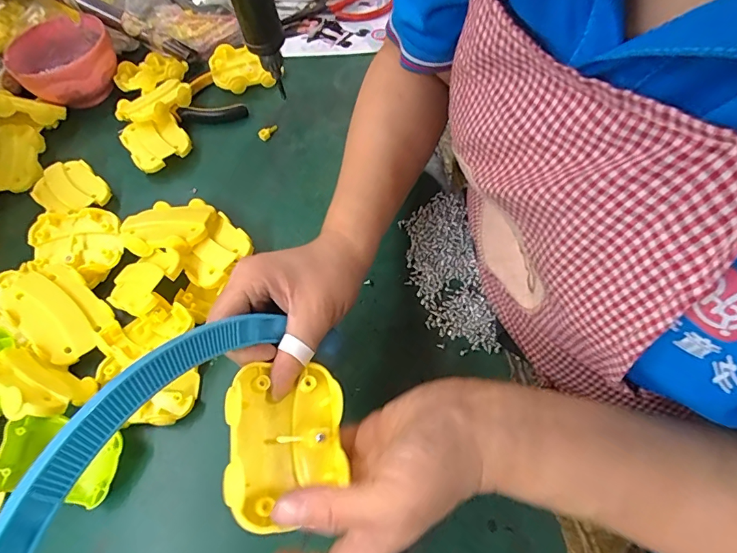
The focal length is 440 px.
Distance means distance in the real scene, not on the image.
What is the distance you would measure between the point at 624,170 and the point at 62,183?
20.17 inches

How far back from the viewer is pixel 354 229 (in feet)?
0.96

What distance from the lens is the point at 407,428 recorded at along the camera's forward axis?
0.21 m

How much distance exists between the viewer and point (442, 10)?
28.6cm

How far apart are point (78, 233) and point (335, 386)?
320 mm

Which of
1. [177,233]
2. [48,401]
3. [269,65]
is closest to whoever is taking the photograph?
[48,401]

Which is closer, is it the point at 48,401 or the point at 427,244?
the point at 48,401

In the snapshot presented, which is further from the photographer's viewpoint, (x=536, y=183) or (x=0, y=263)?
(x=0, y=263)

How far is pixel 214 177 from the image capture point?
46.9 centimetres

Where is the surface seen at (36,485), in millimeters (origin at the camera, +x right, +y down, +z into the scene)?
(-125, 78, 157)

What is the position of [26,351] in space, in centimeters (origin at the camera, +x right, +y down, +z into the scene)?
(-28.5, 6.2, 35.0)

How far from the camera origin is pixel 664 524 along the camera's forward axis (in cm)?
19.7

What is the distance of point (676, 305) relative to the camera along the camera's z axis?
6.67 inches

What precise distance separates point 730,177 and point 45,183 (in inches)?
22.01

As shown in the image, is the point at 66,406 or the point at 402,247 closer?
the point at 66,406

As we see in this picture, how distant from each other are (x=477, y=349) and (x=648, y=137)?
22.2 centimetres

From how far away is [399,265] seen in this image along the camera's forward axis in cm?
40.2

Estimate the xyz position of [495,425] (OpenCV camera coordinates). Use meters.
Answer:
(0.059, 0.069, 0.207)

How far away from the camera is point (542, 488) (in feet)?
0.66

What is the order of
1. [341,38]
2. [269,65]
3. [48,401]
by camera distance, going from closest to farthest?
[48,401]
[269,65]
[341,38]

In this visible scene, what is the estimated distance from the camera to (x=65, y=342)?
1.159 ft

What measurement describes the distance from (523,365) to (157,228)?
1.122 ft

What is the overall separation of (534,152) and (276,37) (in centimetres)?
33.8
